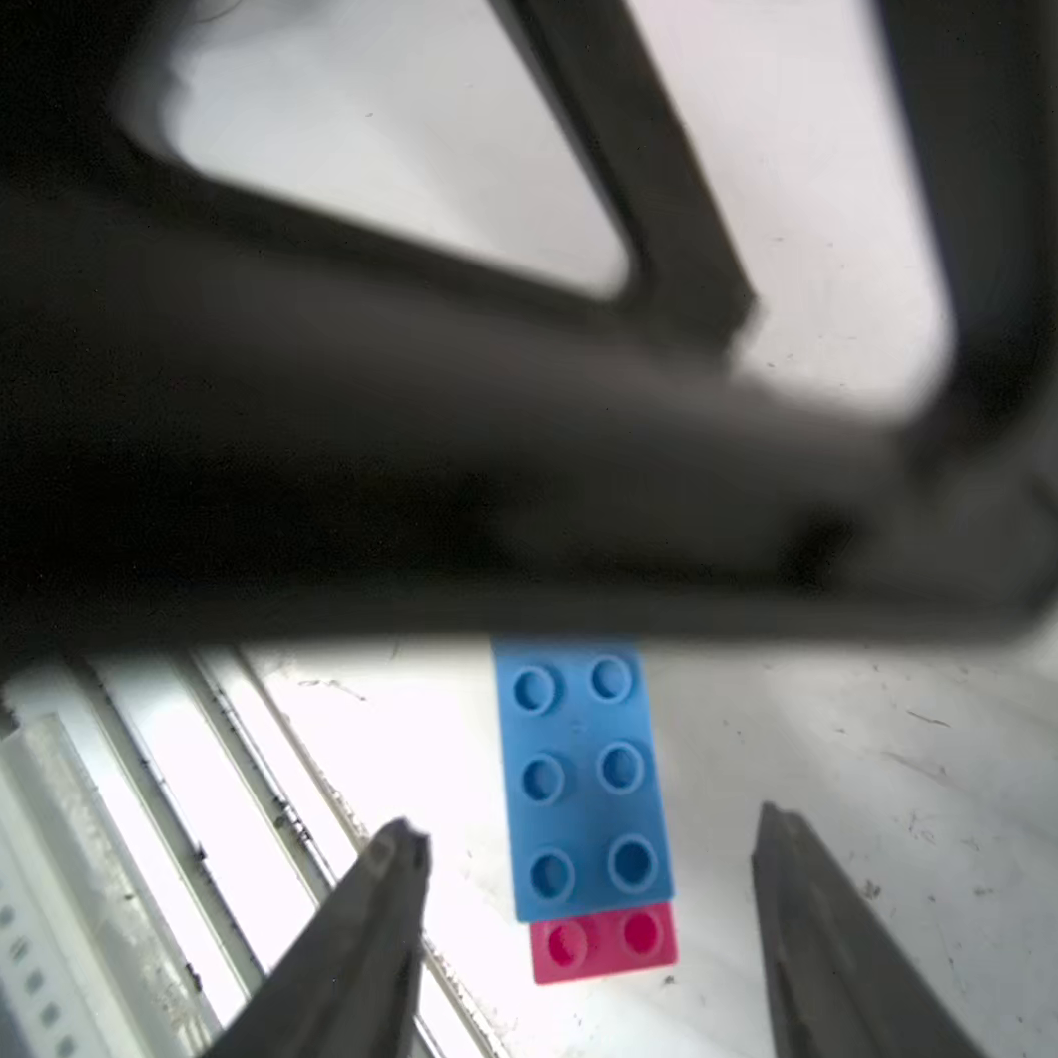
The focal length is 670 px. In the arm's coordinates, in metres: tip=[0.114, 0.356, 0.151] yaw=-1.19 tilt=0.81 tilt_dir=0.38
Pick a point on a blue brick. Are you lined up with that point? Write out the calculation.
Blue brick: pixel (573, 703)
Where the gripper would land if lowered vertically: (594, 814)
Offset right in the picture ≈ -0.004 m
Offset up in the picture ≈ 0.019 m
Picture right, in the arm's axes = (cos(yaw), sin(yaw)) = (cos(-1.19), sin(-1.19)) = (0.372, -0.928)
Picture up, in the arm's axes = (-sin(yaw), cos(yaw)) = (0.928, 0.372)
Move = offset right · picture right + offset up · picture up = -0.004 · (0.372, -0.928) + 0.019 · (0.928, 0.372) = (0.016, 0.011) m
Target = tip + move = (0.114, 0.356) + (0.016, 0.011) = (0.130, 0.367) m
Length of the move = √(0.016² + 0.011²) = 0.019 m
Lined up (within 0.02 m)? 0.019 < 0.02, so yes
